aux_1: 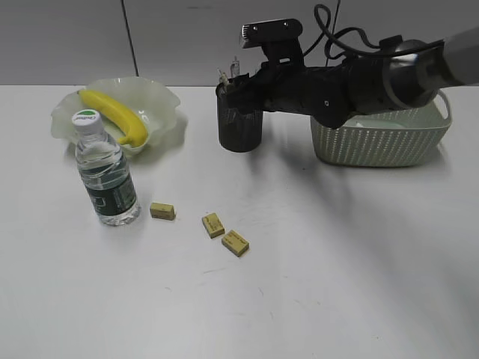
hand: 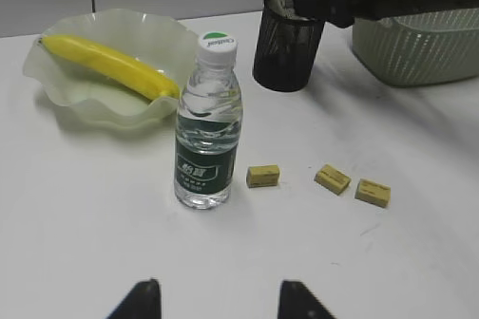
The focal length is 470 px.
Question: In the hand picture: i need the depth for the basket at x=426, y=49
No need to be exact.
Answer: 59 cm

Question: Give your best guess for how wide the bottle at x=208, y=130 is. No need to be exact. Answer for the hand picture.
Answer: 6 cm

